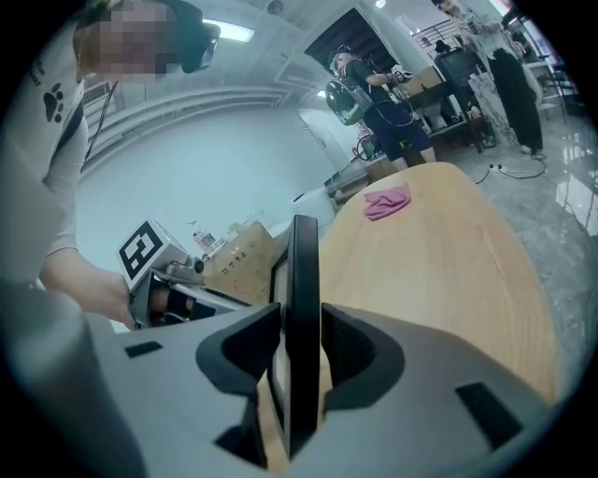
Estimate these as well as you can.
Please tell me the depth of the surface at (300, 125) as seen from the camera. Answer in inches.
111.0in.
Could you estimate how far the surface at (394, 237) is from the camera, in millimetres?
277mm.
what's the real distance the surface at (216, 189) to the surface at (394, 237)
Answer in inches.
72.6in.
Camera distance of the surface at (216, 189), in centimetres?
153.7cm.
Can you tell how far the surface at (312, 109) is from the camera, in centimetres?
334.5cm.
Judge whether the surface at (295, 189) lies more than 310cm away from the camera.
No.
